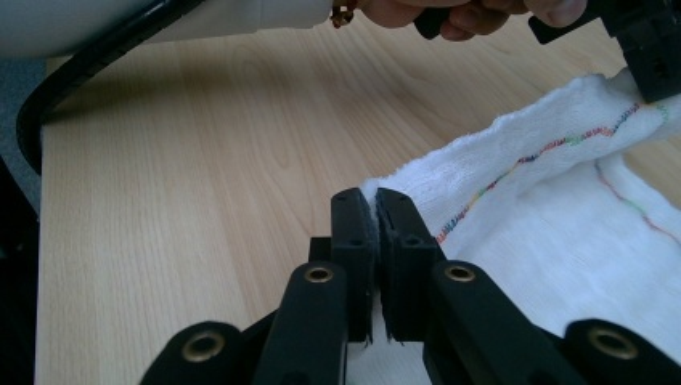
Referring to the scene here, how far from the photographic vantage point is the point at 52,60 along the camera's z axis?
223 millimetres

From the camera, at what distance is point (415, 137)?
9.46 inches

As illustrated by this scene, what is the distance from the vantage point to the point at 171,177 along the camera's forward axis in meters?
0.199

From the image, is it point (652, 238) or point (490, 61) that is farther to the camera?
point (490, 61)

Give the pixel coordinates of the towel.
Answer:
(545, 161)

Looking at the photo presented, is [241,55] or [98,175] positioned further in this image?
[241,55]

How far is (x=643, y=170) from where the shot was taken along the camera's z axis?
0.250 m

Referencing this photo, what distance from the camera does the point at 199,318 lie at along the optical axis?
159 millimetres

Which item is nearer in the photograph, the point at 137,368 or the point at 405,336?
the point at 405,336

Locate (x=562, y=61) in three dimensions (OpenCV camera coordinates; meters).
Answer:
(0.206, -0.121, 0.321)

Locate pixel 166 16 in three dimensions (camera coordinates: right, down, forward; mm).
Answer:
(-92, -94, 185)

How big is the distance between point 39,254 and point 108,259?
0.032 meters

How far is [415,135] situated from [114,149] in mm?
189

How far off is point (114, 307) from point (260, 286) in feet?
0.213

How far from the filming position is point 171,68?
25.2 cm

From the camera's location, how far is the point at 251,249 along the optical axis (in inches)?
7.10

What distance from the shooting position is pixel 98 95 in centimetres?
22.9

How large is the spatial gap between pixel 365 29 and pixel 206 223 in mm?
225
